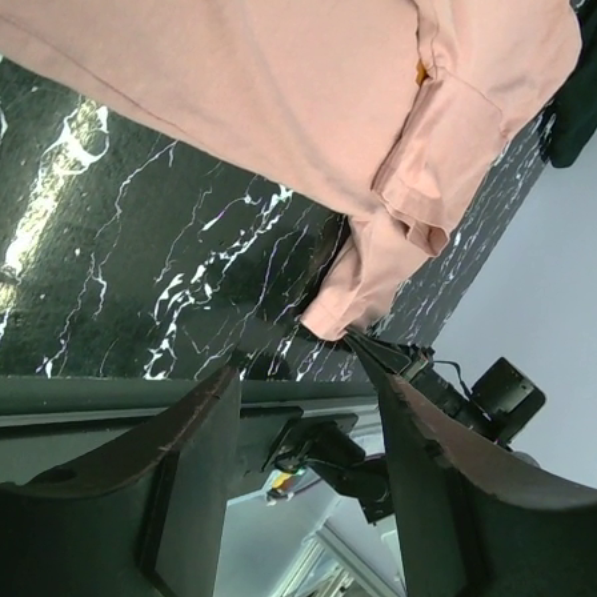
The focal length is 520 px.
fingertips—the pink cloth at (285, 80) distance?
Answer: approx. 23.0 centimeters
